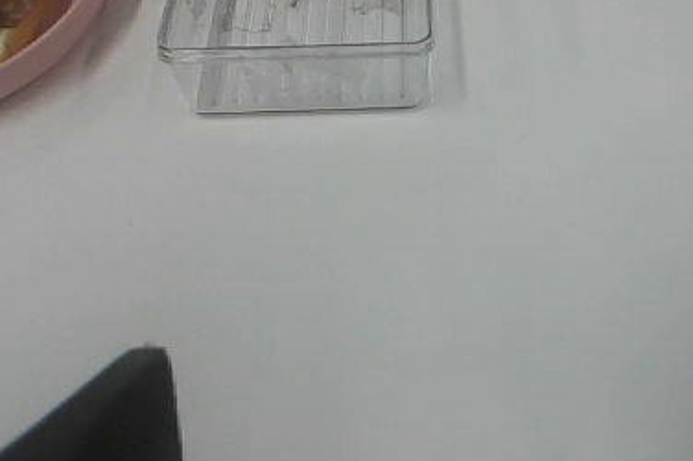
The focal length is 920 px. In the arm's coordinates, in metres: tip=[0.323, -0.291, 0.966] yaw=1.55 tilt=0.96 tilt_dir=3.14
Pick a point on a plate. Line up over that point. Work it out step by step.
Plate: pixel (59, 26)
Spot straight below the gripper: below the picture
Offset right in the picture ≈ -0.187 m
Offset up in the picture ≈ 0.283 m
Picture right, in the arm's axes = (cos(yaw), sin(yaw)) = (cos(1.55), sin(1.55)) = (0.021, 1.000)
Picture up, in the arm's axes = (-sin(yaw), cos(yaw)) = (-1.000, 0.021)
Move = offset right × picture right + offset up × picture up = -0.187 × (0.021, 1.000) + 0.283 × (-1.000, 0.021) = (-0.287, -0.181) m
Goal = tip + move = (0.323, -0.291) + (-0.287, -0.181) = (0.036, -0.472) m
Distance to move = √((-0.287)² + (-0.181)²) = 0.339 m
Lined up to begin with (within 0.02 m)? 0.339 ≥ 0.02, so no
